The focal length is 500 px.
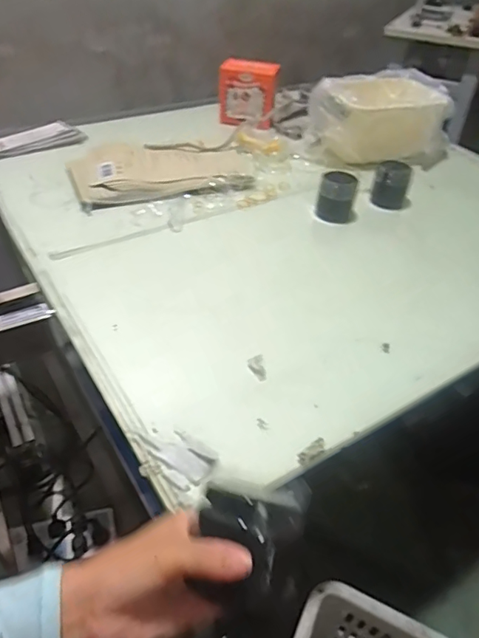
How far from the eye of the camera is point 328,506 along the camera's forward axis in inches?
43.87

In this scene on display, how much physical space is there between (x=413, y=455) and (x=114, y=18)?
1.297 meters

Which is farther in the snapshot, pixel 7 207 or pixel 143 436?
pixel 7 207

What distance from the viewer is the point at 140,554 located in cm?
30.3

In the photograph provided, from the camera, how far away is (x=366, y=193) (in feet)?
3.055

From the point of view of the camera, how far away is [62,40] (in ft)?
4.123

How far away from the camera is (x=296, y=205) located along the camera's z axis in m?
0.900

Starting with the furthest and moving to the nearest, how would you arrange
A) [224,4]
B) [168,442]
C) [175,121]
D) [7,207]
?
[224,4]
[175,121]
[7,207]
[168,442]

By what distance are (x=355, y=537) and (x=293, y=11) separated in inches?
56.59

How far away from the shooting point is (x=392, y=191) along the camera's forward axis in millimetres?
886

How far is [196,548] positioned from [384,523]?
2.895 feet

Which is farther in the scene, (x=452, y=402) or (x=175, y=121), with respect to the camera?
(x=175, y=121)

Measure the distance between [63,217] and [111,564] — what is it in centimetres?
64.5

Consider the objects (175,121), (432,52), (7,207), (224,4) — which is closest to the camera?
(7,207)

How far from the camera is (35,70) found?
1.289m

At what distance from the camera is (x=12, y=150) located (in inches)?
38.60

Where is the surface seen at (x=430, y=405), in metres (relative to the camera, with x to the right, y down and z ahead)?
(0.398, 0.179, 1.041)

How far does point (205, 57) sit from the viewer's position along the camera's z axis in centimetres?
146.5

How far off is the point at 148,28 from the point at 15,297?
112.6 centimetres

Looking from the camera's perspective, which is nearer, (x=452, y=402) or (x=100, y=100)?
(x=452, y=402)

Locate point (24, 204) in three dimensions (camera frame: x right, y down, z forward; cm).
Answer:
(-36.1, -19.2, 83.8)

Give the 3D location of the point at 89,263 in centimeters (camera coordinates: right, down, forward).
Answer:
(-22.3, -8.2, 74.5)

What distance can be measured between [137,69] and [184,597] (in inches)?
56.18
